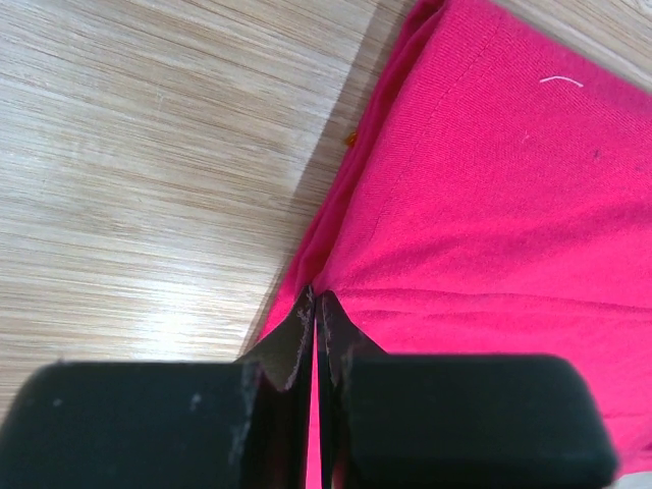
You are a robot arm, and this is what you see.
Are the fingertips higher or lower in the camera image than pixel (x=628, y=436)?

higher

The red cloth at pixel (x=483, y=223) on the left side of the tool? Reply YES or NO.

NO

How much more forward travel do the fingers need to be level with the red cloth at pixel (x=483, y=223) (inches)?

1 inch

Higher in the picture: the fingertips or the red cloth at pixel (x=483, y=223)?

the red cloth at pixel (x=483, y=223)

